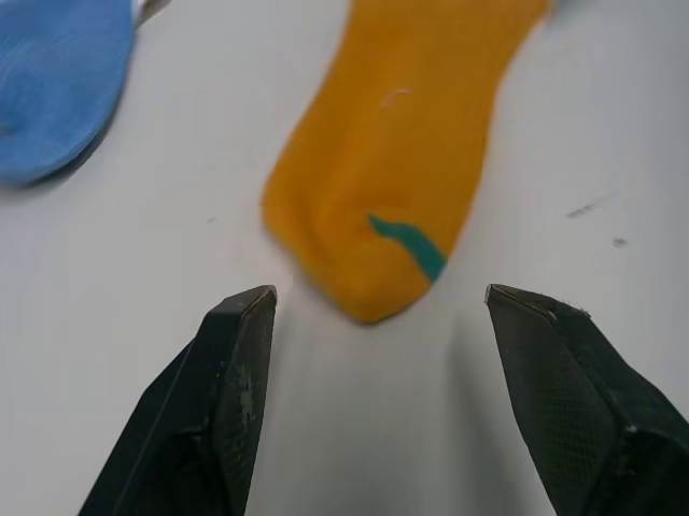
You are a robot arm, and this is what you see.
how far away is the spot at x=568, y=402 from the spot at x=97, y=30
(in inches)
11.1 inches
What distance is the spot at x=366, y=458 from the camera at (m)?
0.113 meters
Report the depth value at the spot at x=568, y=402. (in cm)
6.6 centimeters
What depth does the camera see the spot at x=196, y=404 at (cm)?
5.9 centimeters
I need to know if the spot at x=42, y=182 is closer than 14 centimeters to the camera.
no
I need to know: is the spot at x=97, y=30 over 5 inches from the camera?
yes
